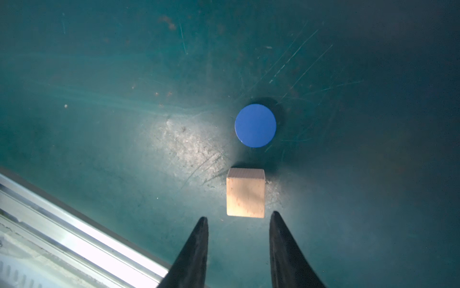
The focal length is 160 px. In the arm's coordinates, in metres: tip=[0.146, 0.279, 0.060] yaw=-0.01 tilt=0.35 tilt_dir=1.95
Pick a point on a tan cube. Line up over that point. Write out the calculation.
Tan cube: at (245, 193)
Going straight down, the gripper lands at: (234, 196)
Offset right in the picture ≈ 0.009 m
Offset up in the picture ≈ 0.004 m
Picture right, in the arm's axes = (cos(yaw), sin(yaw)) = (cos(-0.01), sin(-0.01)) = (1.000, -0.010)
Picture up, in the arm's axes = (-sin(yaw), cos(yaw)) = (0.010, 1.000)
Move = offset right · picture right + offset up · picture up = 0.009 · (1.000, -0.010) + 0.004 · (0.010, 1.000) = (0.009, 0.004) m
Goal = tip + move = (0.146, 0.279) + (0.009, 0.004) = (0.155, 0.283) m
Length of the move = √(0.009² + 0.004²) = 0.010 m
Lined up before the move (within 0.02 m)? 0.010 < 0.02, so yes
